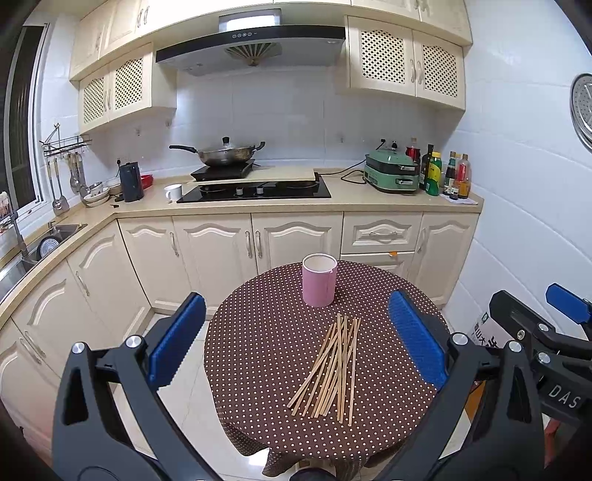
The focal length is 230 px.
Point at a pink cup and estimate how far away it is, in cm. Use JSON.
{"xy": [323, 278], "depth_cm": 48.2}
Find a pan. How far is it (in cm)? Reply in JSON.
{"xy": [226, 156], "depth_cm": 103.4}
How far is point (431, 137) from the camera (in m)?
1.29
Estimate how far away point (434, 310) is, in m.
0.47
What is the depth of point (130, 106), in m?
0.92
